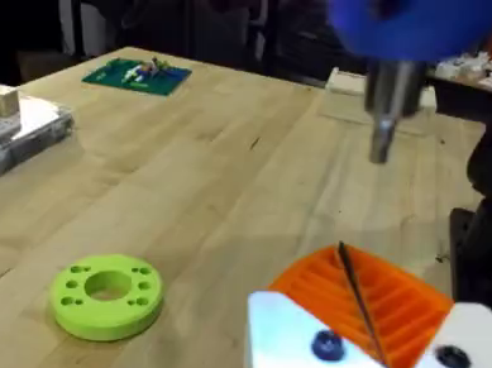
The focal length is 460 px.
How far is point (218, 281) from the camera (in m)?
0.426
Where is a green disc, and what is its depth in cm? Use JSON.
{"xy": [108, 288], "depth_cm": 39.5}
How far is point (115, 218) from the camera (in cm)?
49.3
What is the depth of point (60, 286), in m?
0.371
